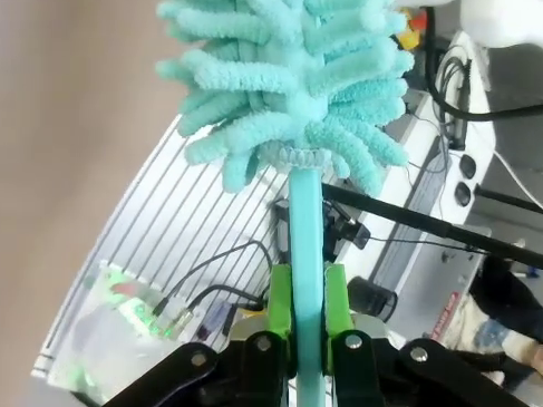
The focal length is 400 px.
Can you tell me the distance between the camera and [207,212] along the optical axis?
2.331ft

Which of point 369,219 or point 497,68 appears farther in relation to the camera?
point 497,68

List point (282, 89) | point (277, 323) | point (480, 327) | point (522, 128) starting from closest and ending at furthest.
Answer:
point (282, 89) → point (277, 323) → point (480, 327) → point (522, 128)

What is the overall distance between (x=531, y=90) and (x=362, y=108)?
10.808 feet

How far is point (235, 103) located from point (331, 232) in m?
0.789

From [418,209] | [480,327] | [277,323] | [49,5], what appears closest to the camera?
[277,323]

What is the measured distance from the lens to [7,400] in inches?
15.42

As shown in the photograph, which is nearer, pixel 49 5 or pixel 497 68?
pixel 49 5

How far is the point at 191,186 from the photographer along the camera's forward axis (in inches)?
26.58

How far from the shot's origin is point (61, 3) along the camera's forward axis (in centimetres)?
33.3

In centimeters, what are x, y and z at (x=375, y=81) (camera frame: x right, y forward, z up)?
(2.9, 10.9, 3.5)

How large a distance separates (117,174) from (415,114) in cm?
72.3

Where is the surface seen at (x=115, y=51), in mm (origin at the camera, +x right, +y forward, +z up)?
(-169, 390, 159)

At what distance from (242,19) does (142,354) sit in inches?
21.20

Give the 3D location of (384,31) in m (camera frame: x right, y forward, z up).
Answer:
(0.030, 0.098, 0.046)

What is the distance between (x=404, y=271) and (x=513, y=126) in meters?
2.268

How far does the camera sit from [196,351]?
4.11 inches

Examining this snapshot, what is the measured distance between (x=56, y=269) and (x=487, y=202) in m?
2.822

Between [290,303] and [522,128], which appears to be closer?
[290,303]

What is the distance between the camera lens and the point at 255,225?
79.5cm

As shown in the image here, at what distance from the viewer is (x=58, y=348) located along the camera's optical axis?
56.8 centimetres

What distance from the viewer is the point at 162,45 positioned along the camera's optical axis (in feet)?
1.386

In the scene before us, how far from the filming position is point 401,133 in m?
0.910
